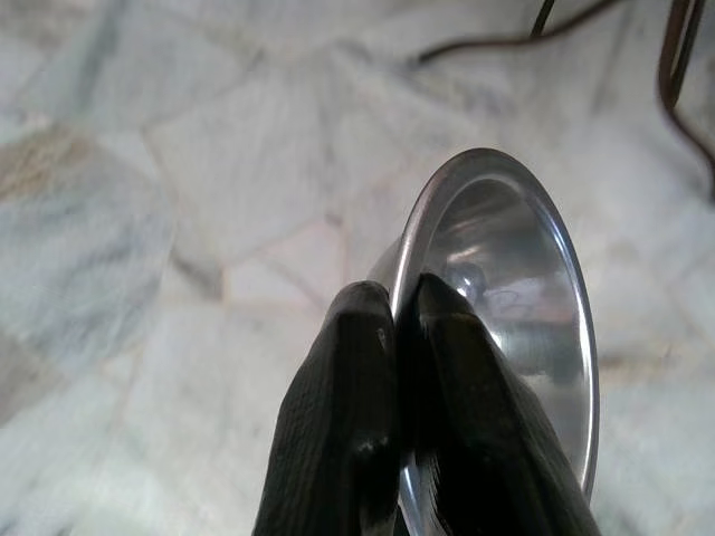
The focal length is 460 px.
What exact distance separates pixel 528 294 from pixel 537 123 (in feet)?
2.542

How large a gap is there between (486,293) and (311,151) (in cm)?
68.6

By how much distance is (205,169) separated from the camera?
805 millimetres

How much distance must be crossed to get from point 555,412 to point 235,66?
872 millimetres

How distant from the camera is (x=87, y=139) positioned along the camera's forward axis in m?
0.819

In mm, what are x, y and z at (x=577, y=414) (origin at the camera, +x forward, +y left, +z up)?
(176, -84, -57)

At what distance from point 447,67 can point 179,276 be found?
2.069 ft

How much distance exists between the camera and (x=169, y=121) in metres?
0.829

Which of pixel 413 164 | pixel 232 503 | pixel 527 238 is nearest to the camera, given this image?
pixel 527 238

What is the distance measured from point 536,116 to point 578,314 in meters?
0.780

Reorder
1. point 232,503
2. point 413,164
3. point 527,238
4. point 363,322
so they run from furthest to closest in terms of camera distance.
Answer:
point 413,164 > point 232,503 > point 527,238 > point 363,322

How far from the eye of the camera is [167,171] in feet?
2.639

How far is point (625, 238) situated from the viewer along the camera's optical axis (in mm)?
811

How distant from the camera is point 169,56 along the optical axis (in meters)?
0.861

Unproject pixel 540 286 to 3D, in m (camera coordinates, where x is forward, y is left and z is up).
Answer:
(0.183, -0.072, -0.007)

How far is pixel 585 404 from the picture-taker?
177mm

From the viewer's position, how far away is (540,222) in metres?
0.173

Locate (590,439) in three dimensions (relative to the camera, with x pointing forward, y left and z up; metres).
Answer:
(0.171, -0.086, -0.065)

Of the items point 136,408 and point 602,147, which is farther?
point 602,147

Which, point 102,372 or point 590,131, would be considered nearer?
point 102,372

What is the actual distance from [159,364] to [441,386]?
2.299 ft

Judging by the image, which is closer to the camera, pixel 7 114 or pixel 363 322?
pixel 363 322

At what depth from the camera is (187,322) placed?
70.0 centimetres
